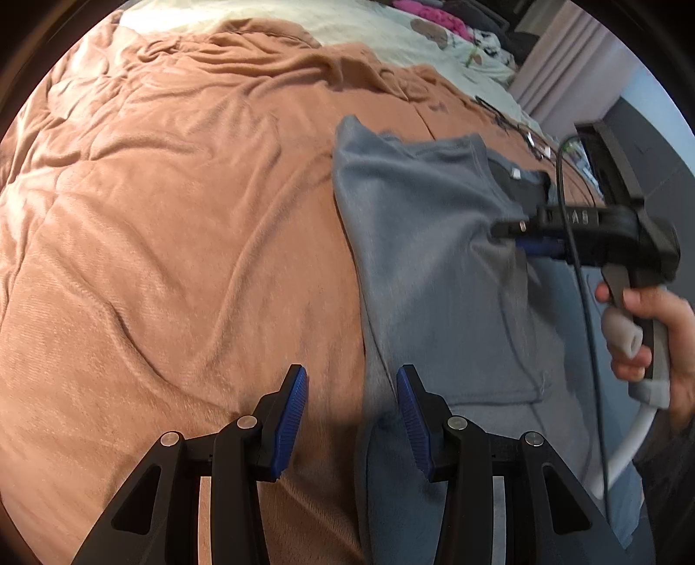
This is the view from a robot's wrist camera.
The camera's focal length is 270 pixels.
Distance of the shirt at column 434, row 260 from the lens? No need to be exact. ~16 cm
Compute the norm of the vector from the shirt at column 434, row 260 to the rust-brown blanket at column 173, row 217. No need to be exact. ~17 cm
How far away from the viewer does the rust-brown blanket at column 173, row 217 sit? No need to be exact. ~14 cm
Depth reading at point column 407, row 350? No need to be exact. ~13 cm
Not the pixel distance, the real one: how far is point column 552, row 278 from point column 310, row 378? No need to be exact. ~28 cm
Depth to point column 282, row 417, please. No need to be exact. ~8 cm
how far past point column 557, row 308 is point column 493, row 152, depth-wise
No need to be exact. ~5 cm
Answer this for the image: point column 310, row 378 closer to the camera than point column 552, row 278? Yep
